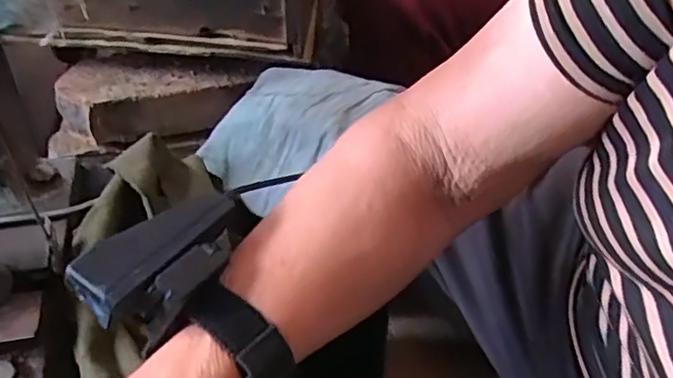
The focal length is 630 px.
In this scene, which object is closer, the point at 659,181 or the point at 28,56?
the point at 659,181

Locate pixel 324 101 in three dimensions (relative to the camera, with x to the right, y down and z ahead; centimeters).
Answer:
(-1.0, -7.6, 54.3)

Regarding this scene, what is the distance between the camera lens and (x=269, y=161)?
556 mm

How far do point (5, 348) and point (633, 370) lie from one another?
34.3cm

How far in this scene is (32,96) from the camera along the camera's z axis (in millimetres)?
722

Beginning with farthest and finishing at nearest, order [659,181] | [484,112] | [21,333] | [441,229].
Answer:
1. [21,333]
2. [441,229]
3. [484,112]
4. [659,181]

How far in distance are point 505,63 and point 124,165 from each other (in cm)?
31.7

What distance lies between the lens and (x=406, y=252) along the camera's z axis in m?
0.318

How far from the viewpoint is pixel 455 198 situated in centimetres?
32.9

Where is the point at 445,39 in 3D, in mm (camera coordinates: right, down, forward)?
(129, -176, 739)

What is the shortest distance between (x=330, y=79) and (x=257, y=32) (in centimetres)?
9.4

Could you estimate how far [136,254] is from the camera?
256 mm

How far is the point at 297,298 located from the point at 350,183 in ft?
0.215

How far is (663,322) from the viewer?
26.7 cm

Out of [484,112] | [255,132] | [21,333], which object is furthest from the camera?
[255,132]

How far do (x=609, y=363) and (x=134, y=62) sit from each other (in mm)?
539

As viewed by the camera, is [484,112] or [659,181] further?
[484,112]

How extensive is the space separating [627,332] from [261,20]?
429 mm

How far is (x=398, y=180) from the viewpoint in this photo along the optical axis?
1.012 ft

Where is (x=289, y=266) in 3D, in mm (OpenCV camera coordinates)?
(-21, 34, 276)

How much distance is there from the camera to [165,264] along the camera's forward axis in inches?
10.05

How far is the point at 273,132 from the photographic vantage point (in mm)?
550

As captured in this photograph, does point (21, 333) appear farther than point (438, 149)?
Yes
